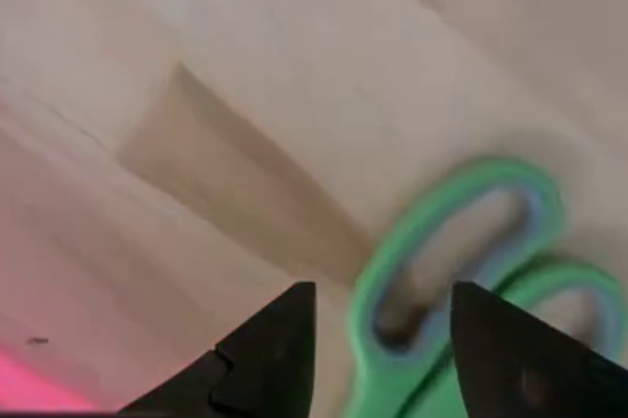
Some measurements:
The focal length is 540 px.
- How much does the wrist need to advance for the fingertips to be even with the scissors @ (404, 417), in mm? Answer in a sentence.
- Along the tool axis, the scissors @ (404, 417) sits beyond the tool tip by 43 mm.
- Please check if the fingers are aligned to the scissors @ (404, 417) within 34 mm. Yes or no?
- no
